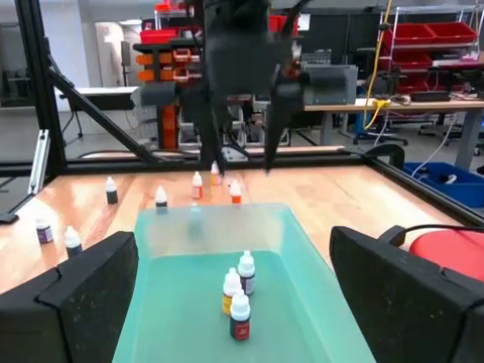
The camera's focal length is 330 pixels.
Looking at the bottle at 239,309 and the red-based desk lamp, the one lying farther from the gripper's fingertips is the red-based desk lamp.
The horizontal direction the white cap at 72,237 must move in the image to reach the bottle is right.
The white cap at 72,237 is the target; the vertical direction the bottle needs to travel in the image is up.
